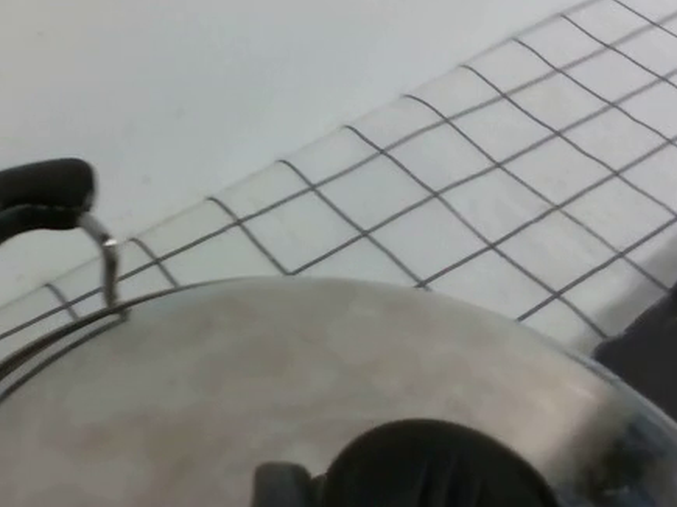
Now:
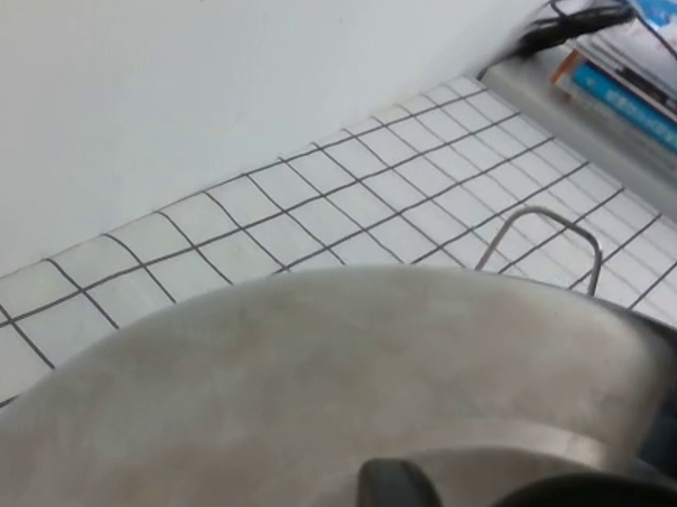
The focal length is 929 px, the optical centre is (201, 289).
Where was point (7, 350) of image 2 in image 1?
[311, 216]
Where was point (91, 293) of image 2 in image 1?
[392, 153]
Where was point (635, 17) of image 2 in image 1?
out of view
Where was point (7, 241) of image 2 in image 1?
[302, 108]
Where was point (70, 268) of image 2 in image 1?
[369, 131]
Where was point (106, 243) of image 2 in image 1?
[408, 104]
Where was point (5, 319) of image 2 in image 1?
[306, 186]
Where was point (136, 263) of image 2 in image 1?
[442, 120]
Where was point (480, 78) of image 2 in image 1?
out of view
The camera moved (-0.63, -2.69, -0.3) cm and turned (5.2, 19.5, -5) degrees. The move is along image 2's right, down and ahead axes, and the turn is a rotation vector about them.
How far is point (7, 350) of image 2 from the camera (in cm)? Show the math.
In image 1: (311, 216)
Lens distortion: small
With the camera's turn undone = (311, 216) rotated by (-5.2, -19.5, 5) degrees = (-6, 297)
Disparity in y = 297 − 350 = -53 px
Pixels from centre = 297 − 289 = 8 px
Depth = (focal length × move down − pixels from centre × move ahead) / disparity = (929 × (-2.69) − 8 × (-0.3)) / (-53) = (-2499.01 − (-2.4)) / (-53) = -2496.61 / (-53) = 47.1 cm
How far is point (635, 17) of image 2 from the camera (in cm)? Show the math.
In image 1: out of view, so can't triangulate
Depth ≈ 100.7 cm
